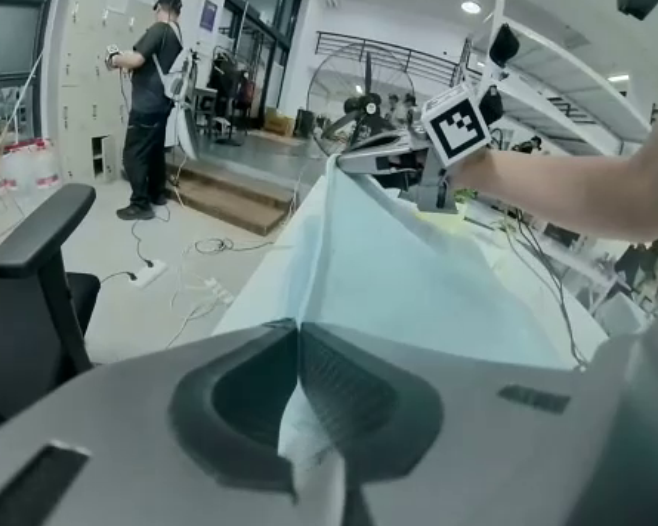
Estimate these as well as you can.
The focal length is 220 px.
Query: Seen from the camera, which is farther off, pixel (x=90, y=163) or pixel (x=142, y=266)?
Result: Pixel (x=90, y=163)
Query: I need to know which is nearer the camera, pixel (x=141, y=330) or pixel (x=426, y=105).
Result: Pixel (x=426, y=105)
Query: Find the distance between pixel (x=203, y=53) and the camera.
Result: 1996 mm
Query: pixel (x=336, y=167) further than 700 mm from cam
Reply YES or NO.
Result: NO
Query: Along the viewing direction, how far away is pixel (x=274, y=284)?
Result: 201 mm
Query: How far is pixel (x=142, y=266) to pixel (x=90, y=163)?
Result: 1430 mm
